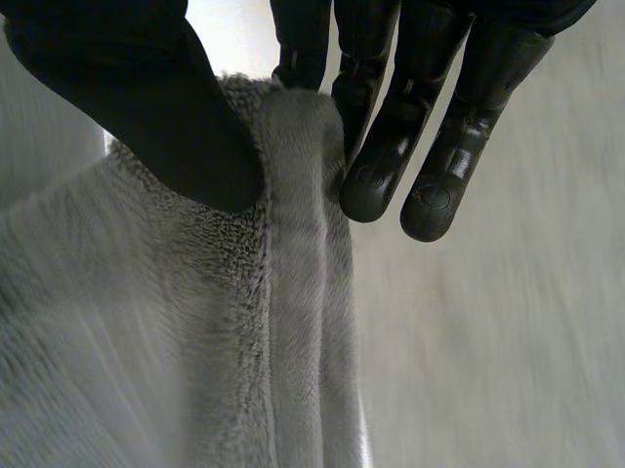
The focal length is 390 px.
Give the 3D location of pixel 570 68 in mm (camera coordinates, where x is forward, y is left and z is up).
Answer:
(518, -356, 221)

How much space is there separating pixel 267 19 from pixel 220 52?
0.216 metres

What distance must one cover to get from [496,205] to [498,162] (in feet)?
0.204

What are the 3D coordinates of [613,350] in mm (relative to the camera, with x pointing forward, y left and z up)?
(467, -374, -147)

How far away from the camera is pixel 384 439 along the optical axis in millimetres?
578

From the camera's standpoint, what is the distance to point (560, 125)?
517mm

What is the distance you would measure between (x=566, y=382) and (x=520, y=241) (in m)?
0.187

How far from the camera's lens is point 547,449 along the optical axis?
19.16 inches

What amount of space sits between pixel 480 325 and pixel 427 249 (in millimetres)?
130

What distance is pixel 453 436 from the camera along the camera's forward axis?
53.6 centimetres

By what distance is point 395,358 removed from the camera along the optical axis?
0.583 meters

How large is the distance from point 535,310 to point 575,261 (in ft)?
0.264

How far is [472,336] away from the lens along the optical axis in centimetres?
53.9

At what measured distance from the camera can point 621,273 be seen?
47.1 centimetres

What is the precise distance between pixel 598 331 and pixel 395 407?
287 millimetres

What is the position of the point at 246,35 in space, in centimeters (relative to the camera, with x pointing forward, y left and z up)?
(53.7, 8.8, 27.5)

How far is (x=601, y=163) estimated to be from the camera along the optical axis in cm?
49.2

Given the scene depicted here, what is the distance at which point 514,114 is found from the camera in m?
0.544

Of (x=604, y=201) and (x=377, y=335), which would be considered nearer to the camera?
(x=604, y=201)
